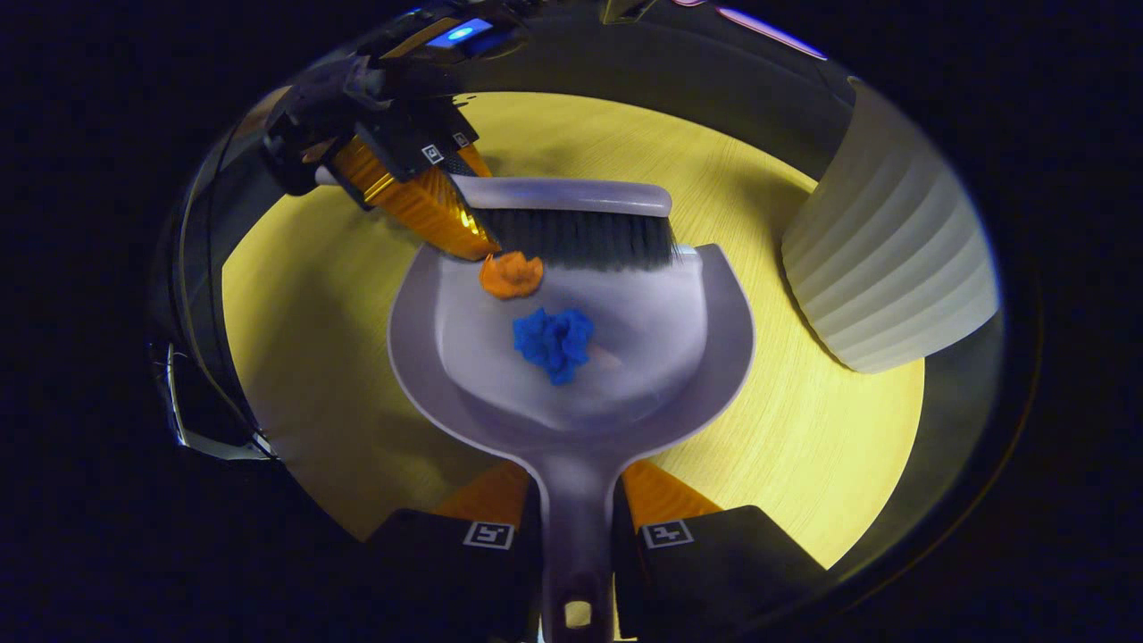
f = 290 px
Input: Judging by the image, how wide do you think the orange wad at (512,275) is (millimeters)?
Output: 40 millimeters
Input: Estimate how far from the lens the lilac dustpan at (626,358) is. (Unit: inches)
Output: 6.3 inches
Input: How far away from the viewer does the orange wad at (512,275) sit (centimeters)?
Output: 16.3 centimeters
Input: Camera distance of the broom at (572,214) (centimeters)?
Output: 15.6 centimeters
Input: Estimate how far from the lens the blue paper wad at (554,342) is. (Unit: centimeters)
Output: 15.7 centimeters
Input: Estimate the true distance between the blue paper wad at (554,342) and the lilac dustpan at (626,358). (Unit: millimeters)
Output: 42 millimeters
